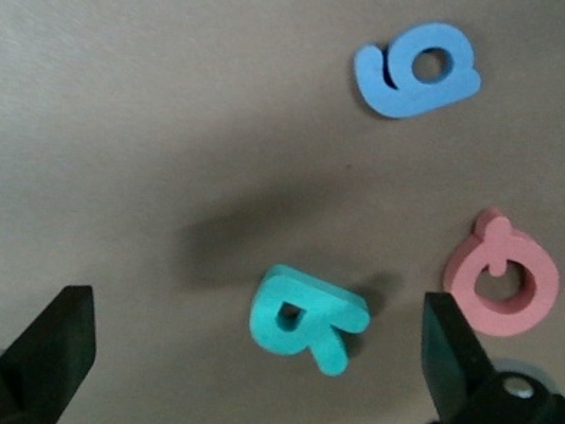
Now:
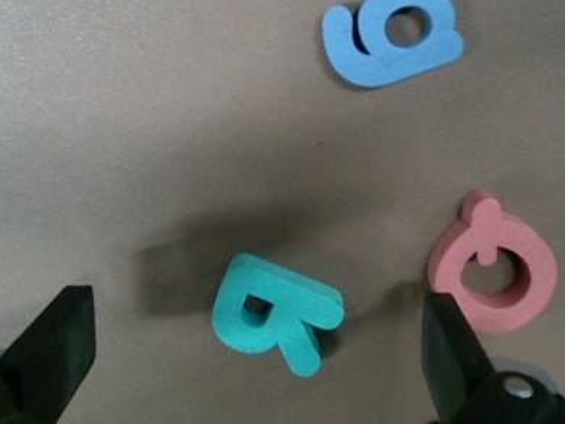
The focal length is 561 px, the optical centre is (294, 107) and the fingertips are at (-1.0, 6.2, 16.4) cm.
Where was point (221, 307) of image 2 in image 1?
[258, 313]
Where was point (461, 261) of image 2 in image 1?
[475, 272]
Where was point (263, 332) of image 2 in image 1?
[295, 336]
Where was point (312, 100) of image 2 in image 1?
[341, 126]
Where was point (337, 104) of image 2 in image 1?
[365, 131]
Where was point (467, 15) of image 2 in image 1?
[484, 54]
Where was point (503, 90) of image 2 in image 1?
[514, 120]
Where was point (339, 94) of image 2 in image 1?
[367, 122]
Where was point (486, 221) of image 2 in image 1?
[497, 236]
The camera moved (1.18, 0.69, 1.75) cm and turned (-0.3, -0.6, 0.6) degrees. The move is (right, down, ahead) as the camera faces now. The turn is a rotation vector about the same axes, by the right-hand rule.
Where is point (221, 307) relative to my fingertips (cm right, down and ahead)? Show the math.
Match in image 1: (258, 313)
Lens distortion: small
With the camera's turn undone = (258, 313) rotated by (0.3, 0.6, -0.6) degrees = (266, 310)
Shift in x = 266 − 221 = 45 px
Pixels from centre = 266 − 294 = -28 px
Depth = (focal length × move right − pixels from centre × move ahead) / shift = (561 × 1.18 − (-28) × 1.75) / 45 = (661.98 − (-49)) / 45 = 710.98 / 45 = 15.8 cm
Right of the camera = (x − centre x) × depth / focal length = (221 − 294) × 15.8 / 561 = -2.1 cm
Down from the camera = (y − centre y) × depth / focal length = (307 − 107) × 15.8 / 561 = 5.6 cm
From the fingertips = (right, down, depth) − fingertips = (-2.1, 5.6, 15.8) − (-1.0, 6.2, 16.4) = (-1.1, -0.6, -0.6) cm
Between the fingers? yes
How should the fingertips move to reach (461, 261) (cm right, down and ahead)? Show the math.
Match in image 1: (475, 272)
Lens distortion: small
With the camera's turn undone = (475, 272) rotated by (0.3, 0.6, -0.6) degrees = (483, 267)
Shift in x = 483 − 461 = 22 px
Pixels from centre = 483 − 294 = 189 px
Depth = (focal length × move right − pixels from centre × move ahead) / shift = (561 × 1.18 − 189 × 1.75) / 22 = (661.98 − 330.75) / 22 = 331.23 / 22 = 15.1 cm
Right of the camera = (x − centre x) × depth / focal length = (461 − 294) × 15.1 / 561 = 4.5 cm
Down from the camera = (y − centre y) × depth / focal length = (261 − 107) × 15.1 / 561 = 4.1 cm
From the fingertips = (right, down, depth) − fingertips = (4.5, 4.1, 15.1) − (-1.0, 6.2, 16.4) = (5.5, -2.1, -1.3) cm
Between the fingers? no
